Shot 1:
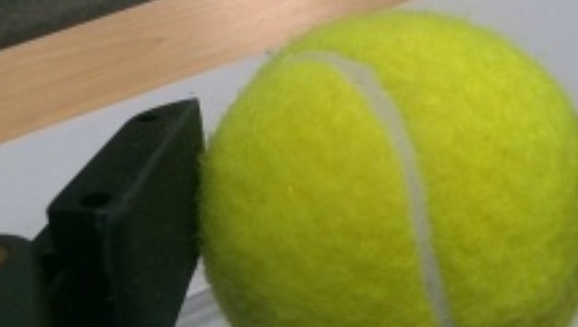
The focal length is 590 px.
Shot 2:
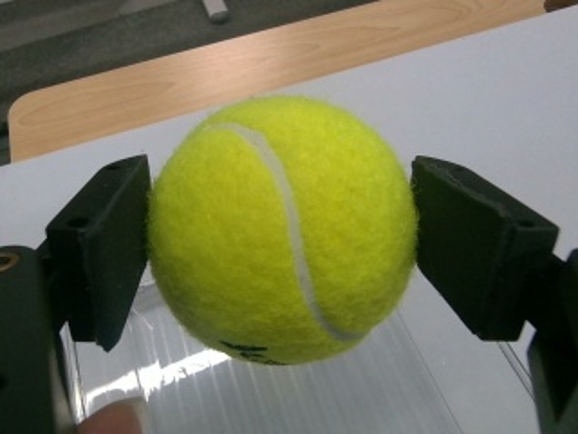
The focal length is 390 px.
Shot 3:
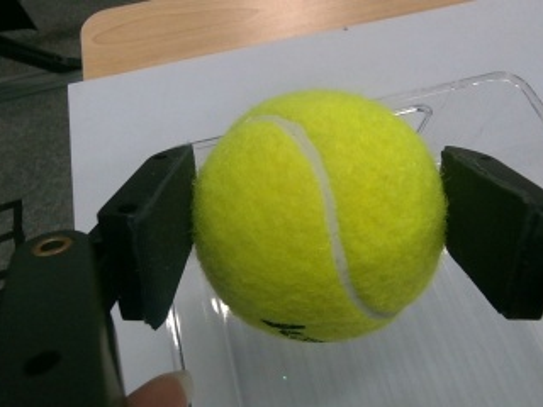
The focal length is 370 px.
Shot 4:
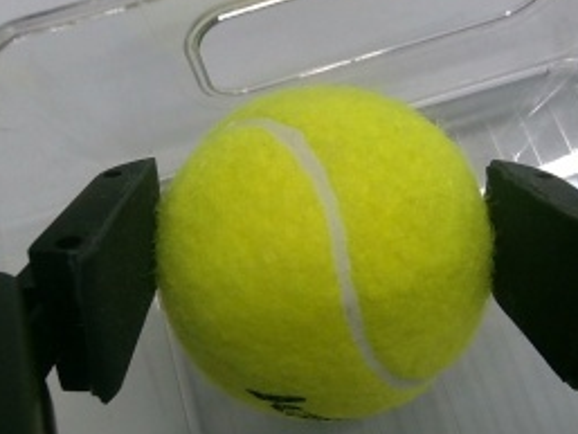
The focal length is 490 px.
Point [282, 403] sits seven centimetres from the camera.
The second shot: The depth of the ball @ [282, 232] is six centimetres.
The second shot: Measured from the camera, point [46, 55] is one hundred thirty centimetres away.
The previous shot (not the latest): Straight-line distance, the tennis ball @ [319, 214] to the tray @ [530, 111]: twenty-four centimetres.
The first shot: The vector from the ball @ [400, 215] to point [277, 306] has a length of two centimetres.
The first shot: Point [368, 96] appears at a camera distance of seven centimetres.
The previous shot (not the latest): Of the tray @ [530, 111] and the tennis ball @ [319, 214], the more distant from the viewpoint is the tray.
